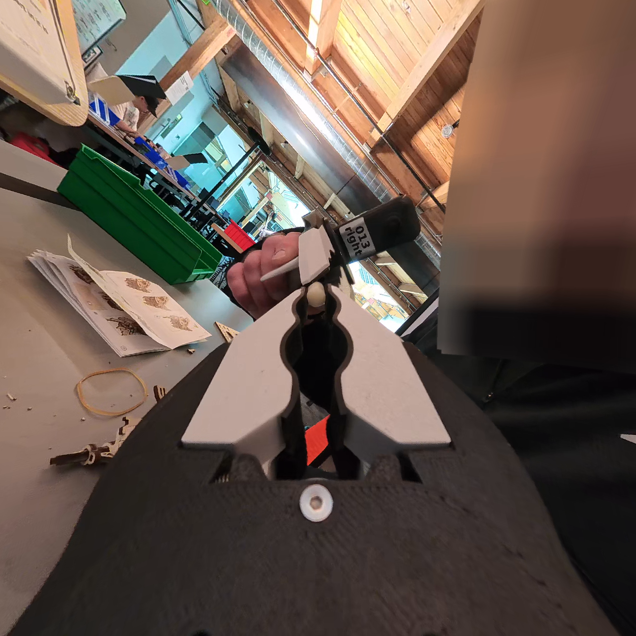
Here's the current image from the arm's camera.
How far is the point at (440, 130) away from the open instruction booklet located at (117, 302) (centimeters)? 420.8cm
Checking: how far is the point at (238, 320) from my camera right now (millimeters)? 749mm
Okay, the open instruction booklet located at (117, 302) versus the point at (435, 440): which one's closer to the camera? The point at (435, 440)
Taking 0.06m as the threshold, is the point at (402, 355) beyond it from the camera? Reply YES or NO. YES
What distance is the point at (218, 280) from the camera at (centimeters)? 352.5cm
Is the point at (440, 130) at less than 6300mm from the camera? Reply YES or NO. YES
